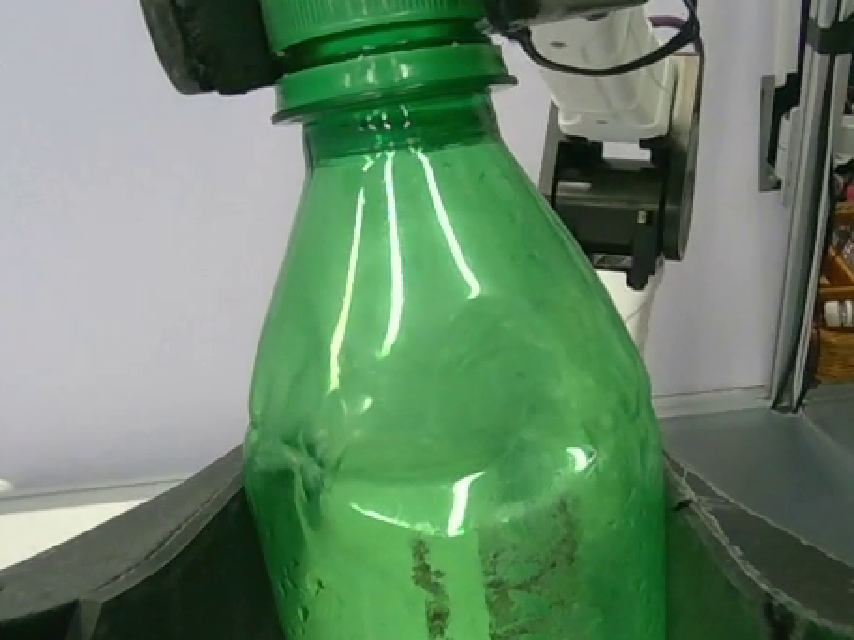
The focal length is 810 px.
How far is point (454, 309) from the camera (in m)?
0.094
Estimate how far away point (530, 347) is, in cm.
9.5
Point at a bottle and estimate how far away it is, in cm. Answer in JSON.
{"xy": [454, 446], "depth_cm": 9.2}
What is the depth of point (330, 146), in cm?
9.6
